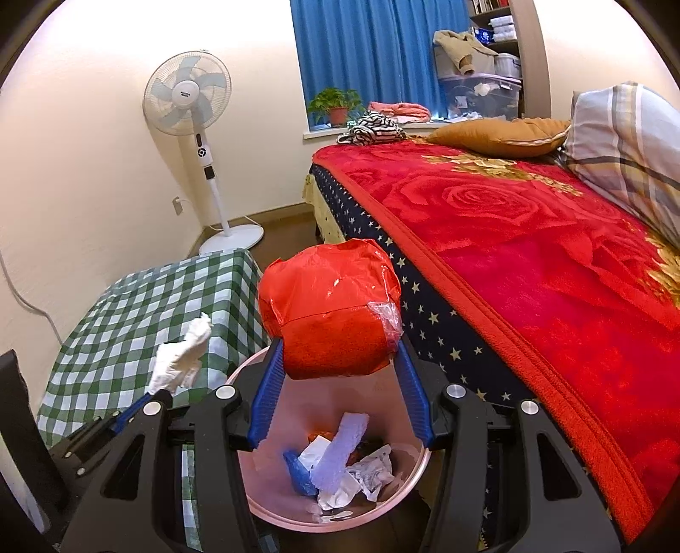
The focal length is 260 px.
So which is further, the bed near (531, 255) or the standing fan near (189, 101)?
The standing fan
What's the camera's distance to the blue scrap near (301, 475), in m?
Around 0.332 m
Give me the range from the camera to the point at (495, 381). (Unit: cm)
Around 13.9 cm
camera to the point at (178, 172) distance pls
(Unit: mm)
Around 1169 mm
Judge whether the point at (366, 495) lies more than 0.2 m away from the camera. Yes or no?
Yes
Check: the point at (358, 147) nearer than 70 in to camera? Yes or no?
Yes
